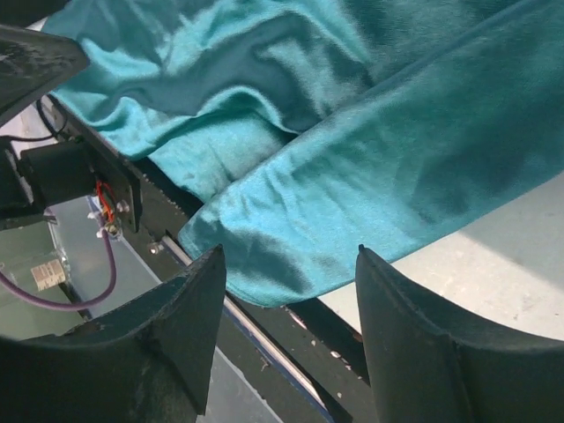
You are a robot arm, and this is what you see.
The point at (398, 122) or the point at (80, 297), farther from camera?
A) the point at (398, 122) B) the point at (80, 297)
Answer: B
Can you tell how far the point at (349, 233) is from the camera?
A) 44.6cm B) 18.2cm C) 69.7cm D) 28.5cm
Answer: B
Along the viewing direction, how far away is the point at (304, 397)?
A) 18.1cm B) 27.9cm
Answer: B
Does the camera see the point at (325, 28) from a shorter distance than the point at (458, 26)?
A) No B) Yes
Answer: A
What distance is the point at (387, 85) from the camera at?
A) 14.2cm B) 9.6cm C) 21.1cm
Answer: A
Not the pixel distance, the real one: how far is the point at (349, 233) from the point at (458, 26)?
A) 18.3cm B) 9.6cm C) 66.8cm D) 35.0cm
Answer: B
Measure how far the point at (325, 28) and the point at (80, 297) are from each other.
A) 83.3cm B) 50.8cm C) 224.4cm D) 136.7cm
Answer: A
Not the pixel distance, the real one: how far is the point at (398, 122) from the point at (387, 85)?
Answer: 1.5cm
